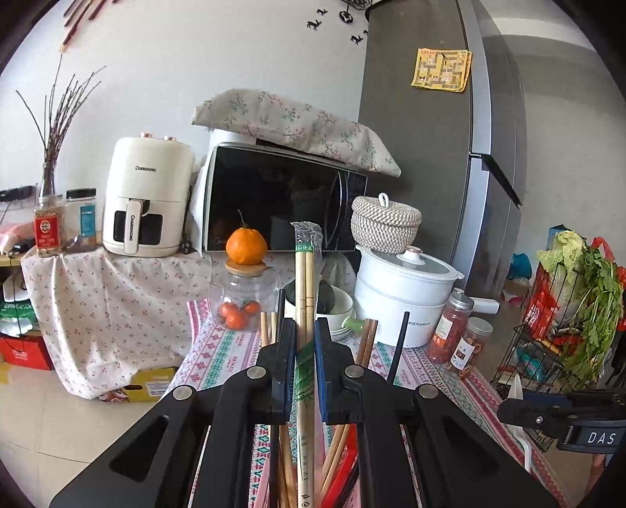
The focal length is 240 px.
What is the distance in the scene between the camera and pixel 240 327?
45.8 cm

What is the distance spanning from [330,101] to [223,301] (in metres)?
0.94

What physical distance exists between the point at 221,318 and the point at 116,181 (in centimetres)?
41.8

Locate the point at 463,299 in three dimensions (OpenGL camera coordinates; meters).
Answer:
(0.317, -0.071, -0.405)

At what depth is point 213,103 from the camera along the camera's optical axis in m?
0.37

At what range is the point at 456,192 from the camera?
0.61 m

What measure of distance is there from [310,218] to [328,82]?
711 mm

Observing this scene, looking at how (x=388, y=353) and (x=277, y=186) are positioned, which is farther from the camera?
(x=277, y=186)

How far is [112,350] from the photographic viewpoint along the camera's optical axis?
17.12 inches

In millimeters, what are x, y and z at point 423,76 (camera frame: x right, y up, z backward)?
(438, 699, -605)

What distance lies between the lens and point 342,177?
0.65 meters

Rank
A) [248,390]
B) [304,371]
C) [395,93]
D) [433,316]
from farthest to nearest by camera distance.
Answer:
[395,93] → [433,316] → [304,371] → [248,390]

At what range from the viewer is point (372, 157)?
0.64 m

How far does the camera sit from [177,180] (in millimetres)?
505

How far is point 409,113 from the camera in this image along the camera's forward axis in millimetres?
713

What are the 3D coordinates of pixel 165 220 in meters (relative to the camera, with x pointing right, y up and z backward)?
(-0.342, 0.106, -0.507)

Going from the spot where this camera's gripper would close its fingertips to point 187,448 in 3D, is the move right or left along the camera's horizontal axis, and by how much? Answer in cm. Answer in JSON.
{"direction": "left", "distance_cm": 3.1}

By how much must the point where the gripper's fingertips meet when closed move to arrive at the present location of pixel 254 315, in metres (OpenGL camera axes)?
(-0.115, -0.079, -0.387)

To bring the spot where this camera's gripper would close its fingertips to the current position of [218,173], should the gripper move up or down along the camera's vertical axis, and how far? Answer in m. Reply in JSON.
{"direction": "up", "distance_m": 0.234}

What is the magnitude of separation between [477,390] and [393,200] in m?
0.69

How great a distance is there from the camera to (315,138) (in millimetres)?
549

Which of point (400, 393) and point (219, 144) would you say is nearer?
point (400, 393)

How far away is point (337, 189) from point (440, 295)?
1.312ft

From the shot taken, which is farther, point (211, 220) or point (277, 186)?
point (277, 186)

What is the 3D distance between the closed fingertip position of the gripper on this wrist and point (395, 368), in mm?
81

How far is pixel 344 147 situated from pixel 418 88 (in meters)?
0.48

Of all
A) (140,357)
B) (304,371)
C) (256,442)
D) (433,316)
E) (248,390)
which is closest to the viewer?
(248,390)
